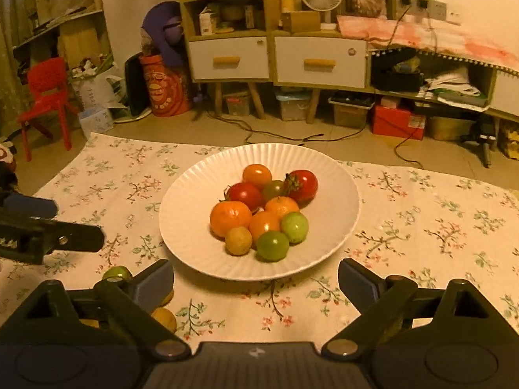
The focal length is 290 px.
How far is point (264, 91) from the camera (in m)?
1.282
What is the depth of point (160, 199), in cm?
38.2
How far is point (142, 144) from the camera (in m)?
0.503
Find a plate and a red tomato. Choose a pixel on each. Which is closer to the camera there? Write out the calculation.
Plate: pixel (189, 199), depth ≈ 33.4 cm
Red tomato: pixel (300, 184), depth ≈ 30.2 cm
Depths: 30.2 < 33.4
Closer to the camera: red tomato
